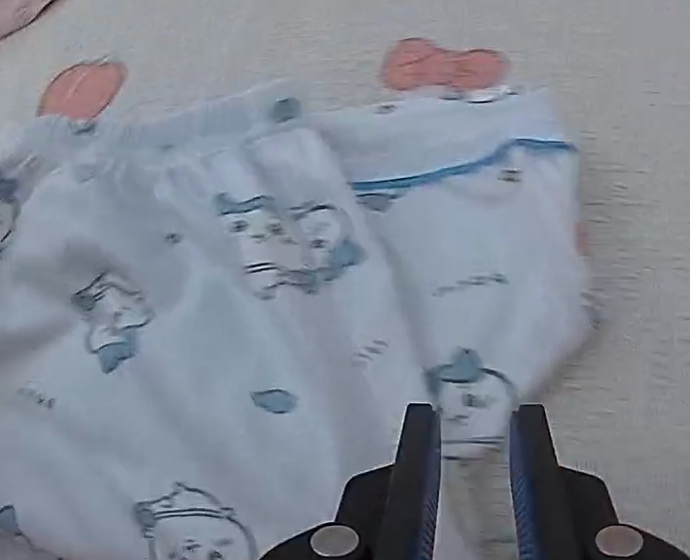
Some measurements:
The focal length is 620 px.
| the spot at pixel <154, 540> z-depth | 18 centimetres |
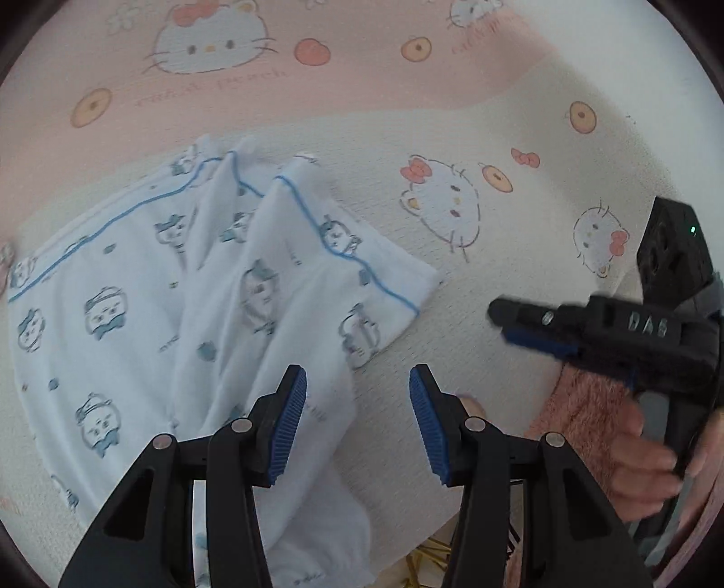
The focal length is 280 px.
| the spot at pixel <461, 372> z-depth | 20 centimetres |
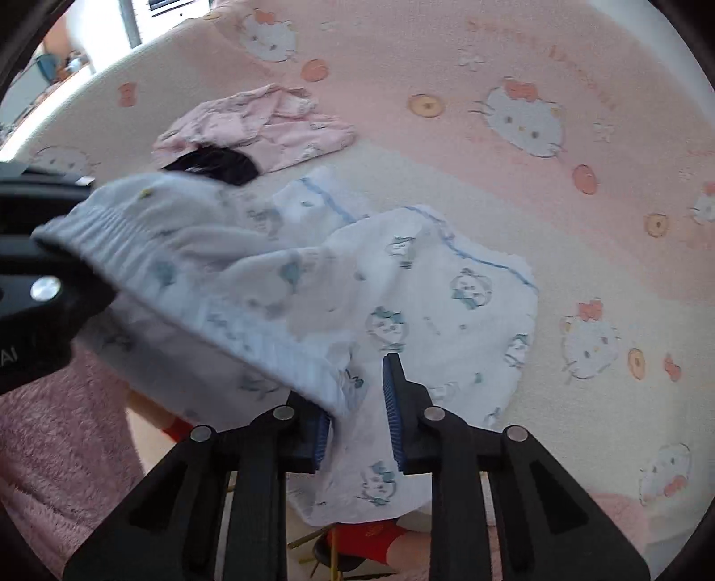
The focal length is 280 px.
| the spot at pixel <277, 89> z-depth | 36 centimetres |
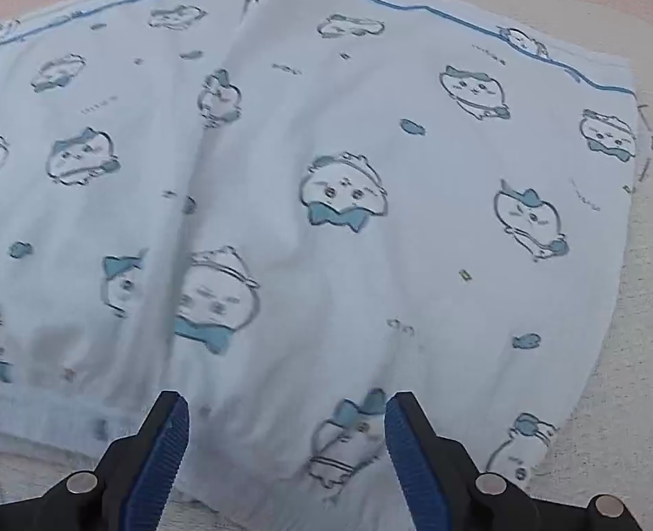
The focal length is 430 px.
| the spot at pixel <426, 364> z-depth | 14 centimetres |
